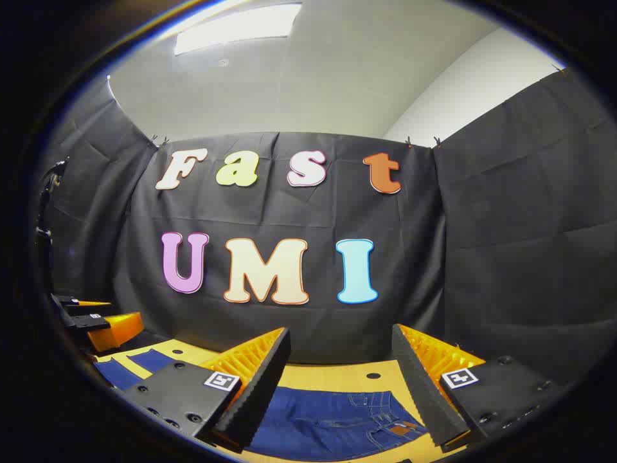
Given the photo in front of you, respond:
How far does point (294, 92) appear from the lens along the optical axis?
154.2cm

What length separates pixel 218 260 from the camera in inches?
31.26

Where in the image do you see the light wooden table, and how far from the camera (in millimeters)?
[342,373], 583 millimeters

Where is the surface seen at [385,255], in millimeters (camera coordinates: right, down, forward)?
(307, 111, 778)

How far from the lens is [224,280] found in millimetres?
776

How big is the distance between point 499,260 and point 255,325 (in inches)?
38.91

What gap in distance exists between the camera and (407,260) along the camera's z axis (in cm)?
76.3

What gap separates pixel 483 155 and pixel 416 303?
811 millimetres

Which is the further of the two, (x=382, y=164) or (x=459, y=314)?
(x=382, y=164)

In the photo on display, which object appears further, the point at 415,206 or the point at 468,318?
the point at 415,206

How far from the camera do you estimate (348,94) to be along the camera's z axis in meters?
1.532

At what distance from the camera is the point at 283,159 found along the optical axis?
0.914 m

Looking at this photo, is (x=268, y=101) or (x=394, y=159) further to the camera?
(x=268, y=101)

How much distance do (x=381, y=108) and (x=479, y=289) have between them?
204.4cm

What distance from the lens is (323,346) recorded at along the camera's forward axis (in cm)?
68.5

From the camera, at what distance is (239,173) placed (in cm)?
86.7

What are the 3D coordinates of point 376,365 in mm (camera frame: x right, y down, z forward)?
(246, 611, 621)

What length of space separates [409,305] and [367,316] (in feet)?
0.608
